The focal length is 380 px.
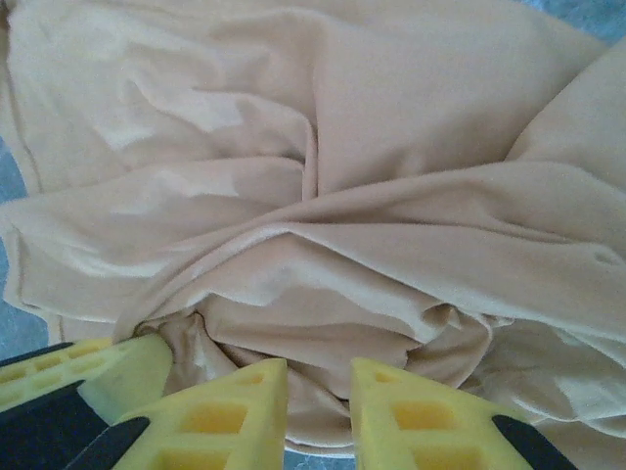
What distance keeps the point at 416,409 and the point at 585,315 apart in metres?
0.083

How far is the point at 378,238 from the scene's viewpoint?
0.134m

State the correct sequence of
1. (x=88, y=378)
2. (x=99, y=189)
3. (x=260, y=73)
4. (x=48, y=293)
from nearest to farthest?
(x=88, y=378), (x=260, y=73), (x=99, y=189), (x=48, y=293)

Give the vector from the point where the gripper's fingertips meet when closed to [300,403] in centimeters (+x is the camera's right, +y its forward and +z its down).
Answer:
(-0.7, 6.6, 3.7)

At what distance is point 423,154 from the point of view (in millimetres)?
156

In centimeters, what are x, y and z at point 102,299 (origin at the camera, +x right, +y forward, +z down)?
(-14.6, 25.8, 4.6)

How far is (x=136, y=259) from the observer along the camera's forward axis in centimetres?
23.3

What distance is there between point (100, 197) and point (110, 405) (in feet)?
0.531

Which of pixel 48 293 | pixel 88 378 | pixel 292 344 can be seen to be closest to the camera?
pixel 88 378

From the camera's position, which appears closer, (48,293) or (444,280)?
(444,280)

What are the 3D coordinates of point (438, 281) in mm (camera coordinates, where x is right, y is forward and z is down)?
(40, 127, 17)

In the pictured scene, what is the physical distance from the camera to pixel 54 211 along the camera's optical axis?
264 mm

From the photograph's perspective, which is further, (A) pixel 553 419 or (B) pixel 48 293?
(B) pixel 48 293

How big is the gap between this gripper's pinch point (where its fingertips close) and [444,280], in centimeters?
5.7

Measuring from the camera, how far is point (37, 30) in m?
0.263

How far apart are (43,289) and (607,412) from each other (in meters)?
0.335

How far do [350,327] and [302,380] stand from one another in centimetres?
2.9

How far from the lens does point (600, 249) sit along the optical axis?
124mm

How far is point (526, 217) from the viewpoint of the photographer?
133 mm

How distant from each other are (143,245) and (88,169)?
0.081 meters

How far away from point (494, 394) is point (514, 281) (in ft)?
0.188

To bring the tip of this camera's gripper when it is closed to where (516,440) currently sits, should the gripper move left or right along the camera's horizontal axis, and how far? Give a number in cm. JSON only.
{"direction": "right", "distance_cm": 3.0}

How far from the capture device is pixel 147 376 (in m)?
0.144

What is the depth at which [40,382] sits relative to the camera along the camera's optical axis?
0.417 ft

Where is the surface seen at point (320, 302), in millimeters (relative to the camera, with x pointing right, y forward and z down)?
(1, 148, 27)

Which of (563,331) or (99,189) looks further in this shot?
(99,189)

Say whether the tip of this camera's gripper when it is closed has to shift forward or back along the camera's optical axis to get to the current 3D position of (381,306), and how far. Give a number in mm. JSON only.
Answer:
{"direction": "forward", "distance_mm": 45}
